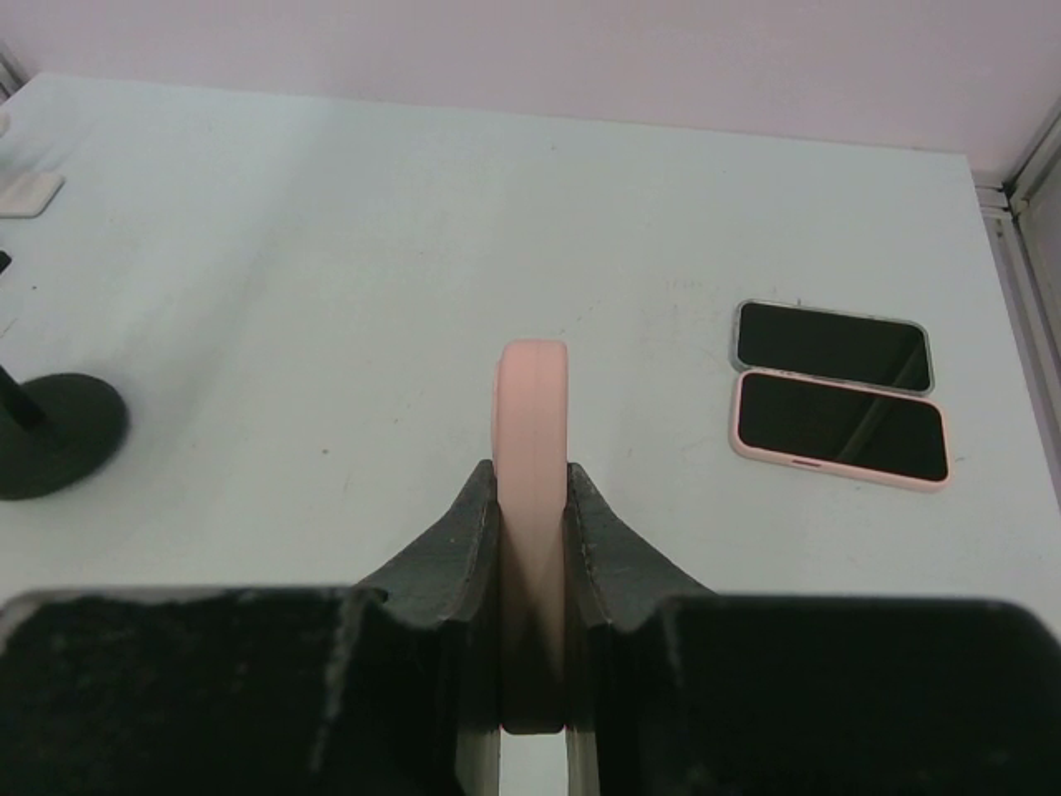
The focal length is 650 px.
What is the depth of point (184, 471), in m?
0.482
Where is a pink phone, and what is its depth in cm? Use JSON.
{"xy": [798, 422], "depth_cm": 47.5}
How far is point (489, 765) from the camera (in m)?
0.092
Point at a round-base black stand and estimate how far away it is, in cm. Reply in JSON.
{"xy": [63, 423], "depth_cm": 49.1}
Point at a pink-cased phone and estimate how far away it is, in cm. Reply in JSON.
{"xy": [760, 455], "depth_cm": 46.4}
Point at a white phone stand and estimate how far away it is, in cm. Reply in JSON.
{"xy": [27, 191], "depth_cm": 67.1}
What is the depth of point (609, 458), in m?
0.475
